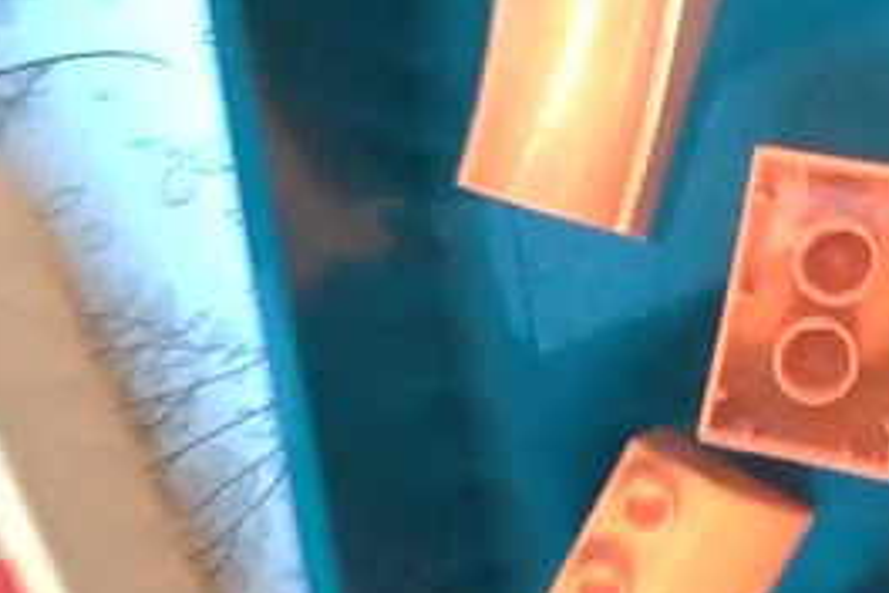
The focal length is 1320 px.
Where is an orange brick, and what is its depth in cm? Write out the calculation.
Pixel: (843, 240)
Edge pixels: (799, 459), (859, 162)
Apparent span = sqrt((859 - 799)^2 + (459 - 162)^2) = 303 px
Real span: about 4.8 cm
Distance from the camera = focal length * real span / apparent span = 1320 * 4.8 / 303 = 20.9 cm
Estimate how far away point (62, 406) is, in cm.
24.5
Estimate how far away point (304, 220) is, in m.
0.199
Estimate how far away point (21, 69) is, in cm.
27.9
